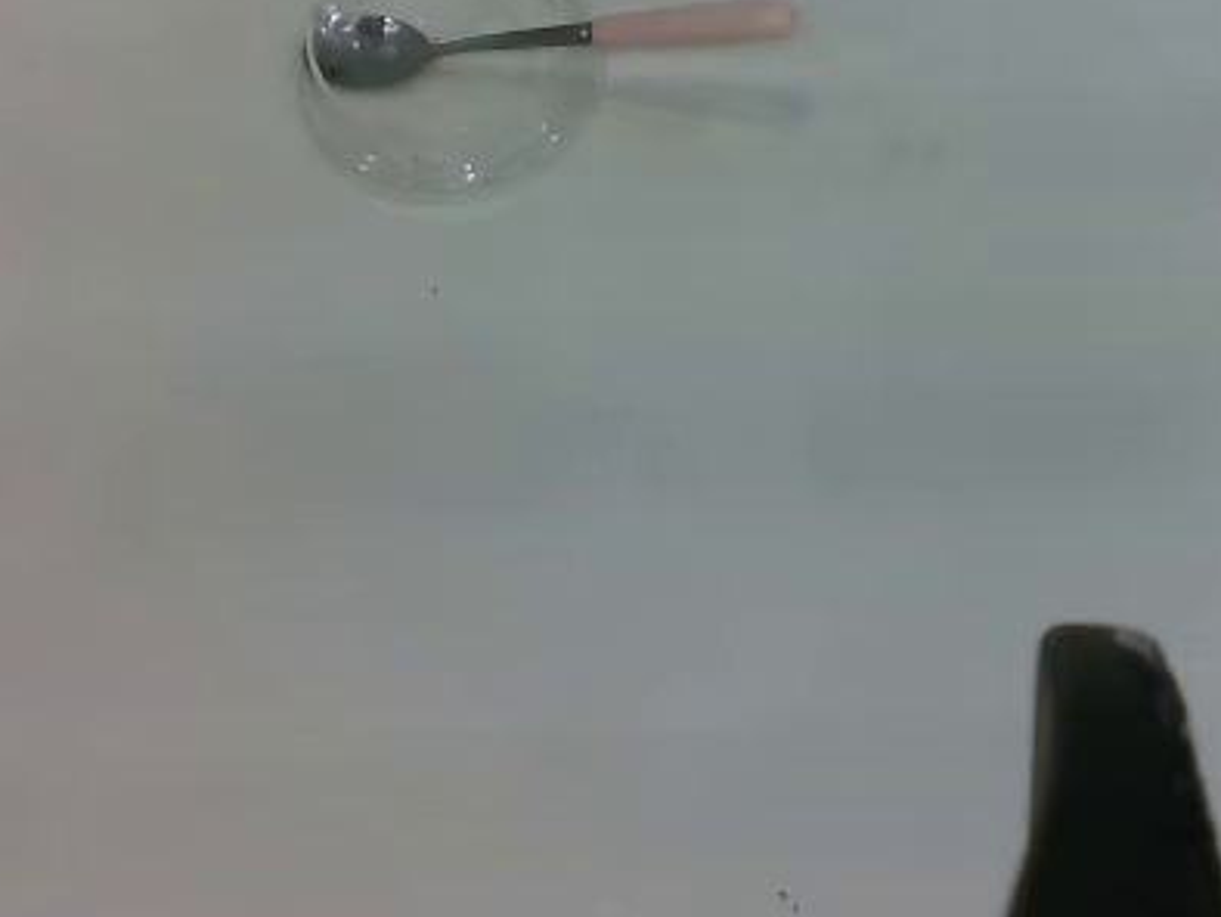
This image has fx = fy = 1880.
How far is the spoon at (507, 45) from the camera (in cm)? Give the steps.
True size: about 14.0 cm
Opposite edges: (311, 52), (788, 35)
Size in the image = sqrt((788 - 311)^2 + (52 - 35)^2) = 477 px
Distance from the camera = focal length * true size / size in the image = 1880 * 14.0 / 477 = 55.2 cm
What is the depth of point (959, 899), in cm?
44.0
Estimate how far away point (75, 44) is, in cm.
55.5
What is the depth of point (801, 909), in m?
0.439
